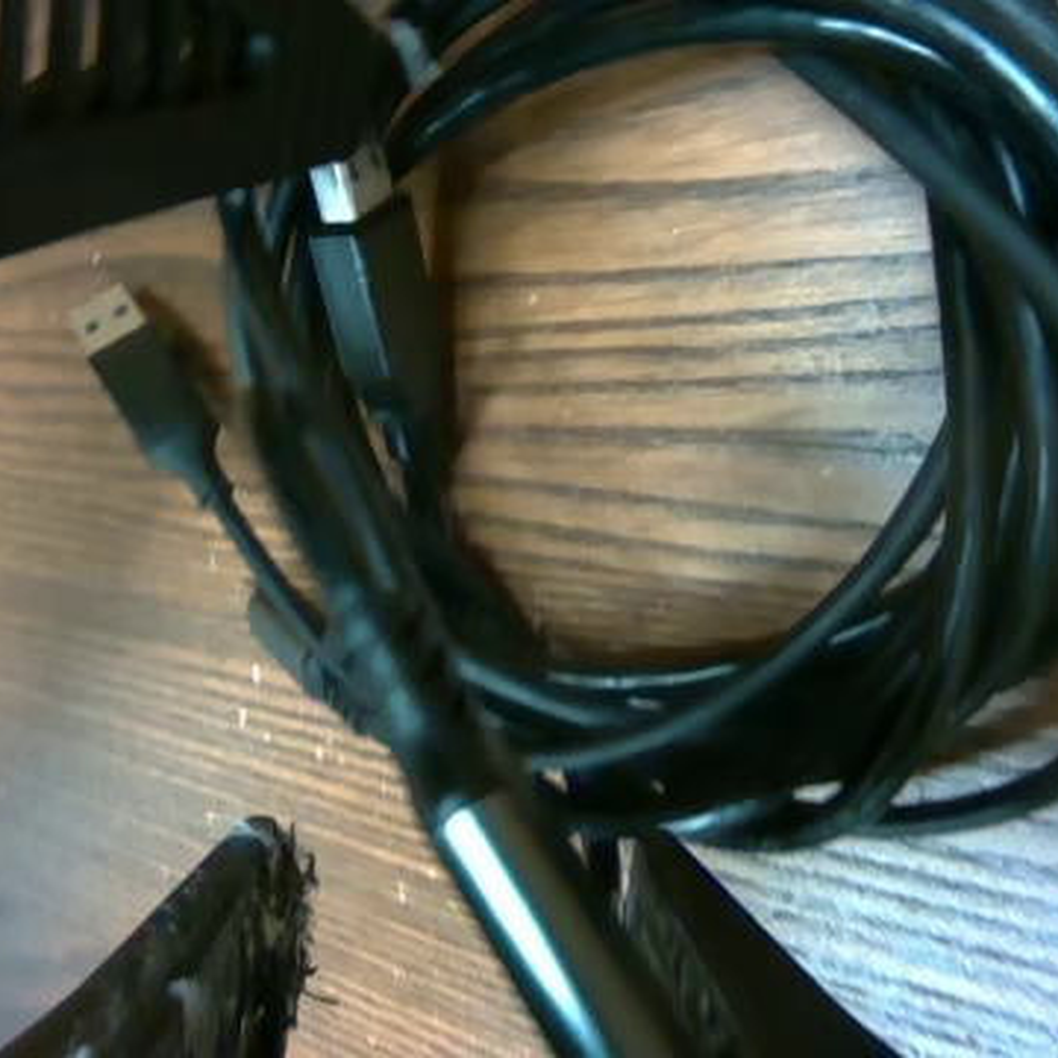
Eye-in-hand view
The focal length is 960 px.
> What's the black plug seen at 142,354's width (centimeters)?
1.5 centimetres
